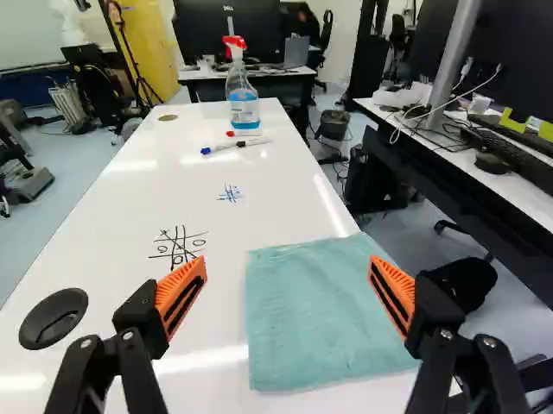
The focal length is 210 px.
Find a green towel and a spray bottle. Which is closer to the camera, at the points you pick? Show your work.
Green towel: pixel (320, 315), depth ≈ 27.2 cm
Spray bottle: pixel (244, 108), depth ≈ 72.6 cm
Depths: 27.2 < 72.6
Closer to the camera: green towel
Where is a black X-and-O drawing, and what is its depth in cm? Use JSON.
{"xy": [178, 247], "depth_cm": 37.9}
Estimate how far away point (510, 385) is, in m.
0.079
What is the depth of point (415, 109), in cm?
81.0
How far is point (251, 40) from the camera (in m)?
1.553
